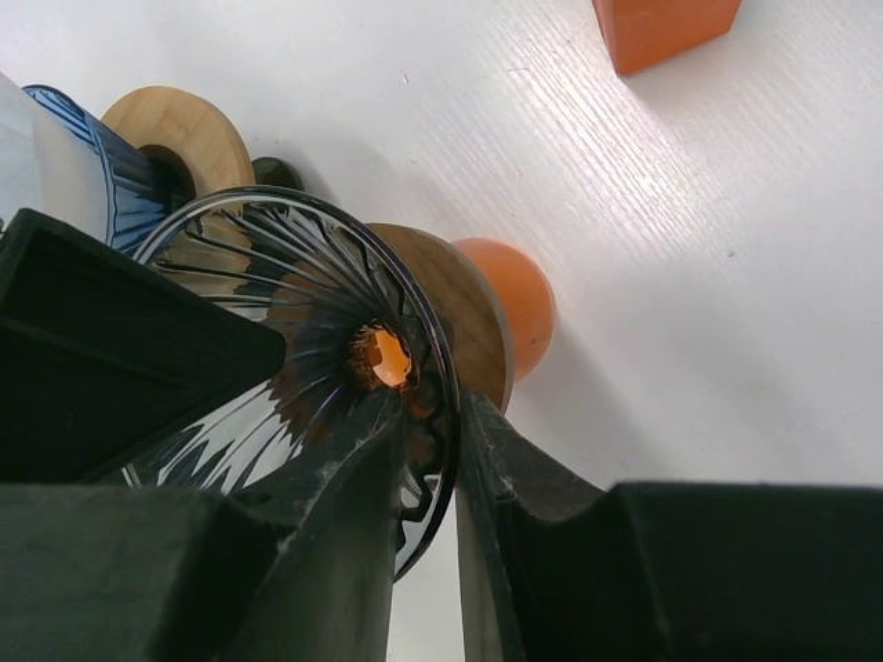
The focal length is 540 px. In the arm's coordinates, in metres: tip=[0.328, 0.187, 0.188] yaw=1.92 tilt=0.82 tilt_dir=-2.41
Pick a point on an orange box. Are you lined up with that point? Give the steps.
Orange box: pixel (645, 31)
Where the gripper would land if it went straight down: (431, 393)
Offset right in the image ~ 0.046 m
Offset up in the image ~ 0.136 m
Image right, in the arm's axes = (cos(yaw), sin(yaw)) = (cos(1.92), sin(1.92)) = (-0.342, 0.940)
Image up, in the arm's axes = (-sin(yaw), cos(yaw)) = (-0.940, -0.342)
Move = offset right * image right + offset up * image up = 0.046 * (-0.342, 0.940) + 0.136 * (-0.940, -0.342) = (-0.144, -0.003) m
Target = tip + move = (0.328, 0.187) + (-0.144, -0.003) = (0.184, 0.184) m
Length of the move = sqrt((-0.144)**2 + (-0.003)**2) = 0.144 m
Lined up (within 0.02 m)? 0.144 >= 0.02, so no
